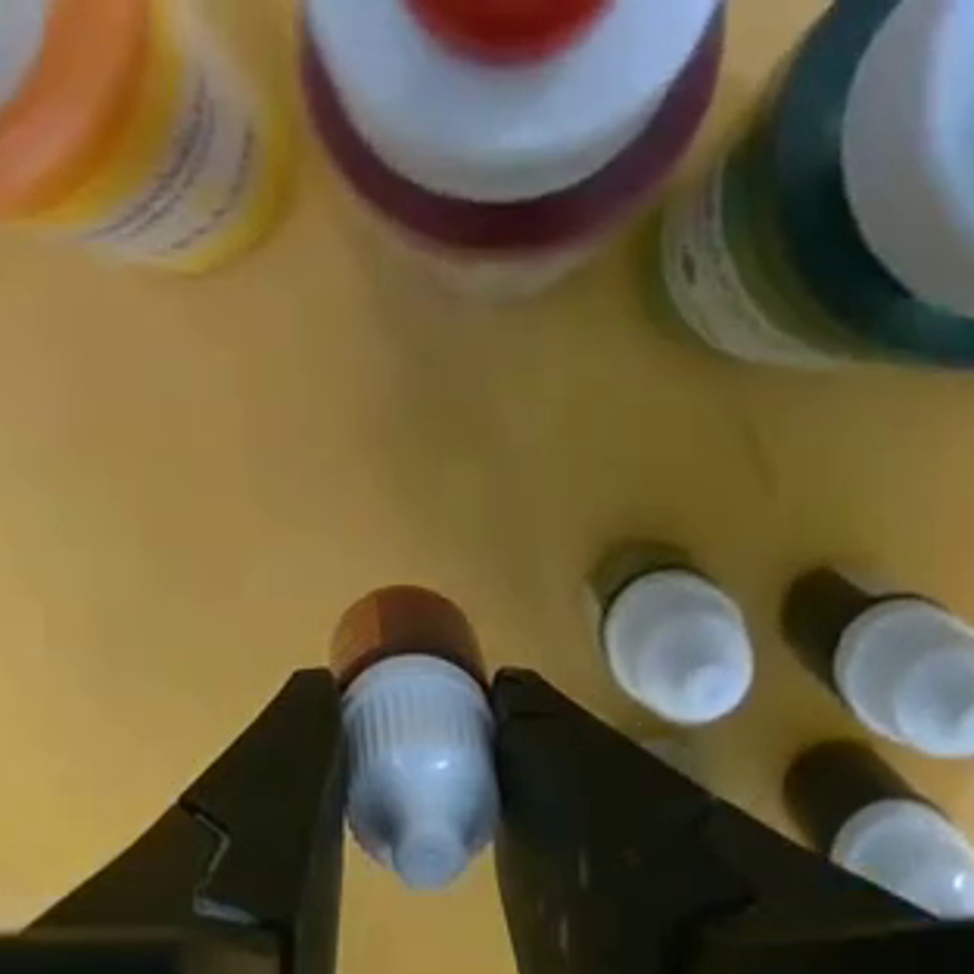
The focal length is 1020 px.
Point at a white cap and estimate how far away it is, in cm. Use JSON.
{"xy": [415, 704], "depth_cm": 10.0}
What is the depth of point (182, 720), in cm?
18.1
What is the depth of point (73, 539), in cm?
17.8
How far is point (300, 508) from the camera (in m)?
0.171
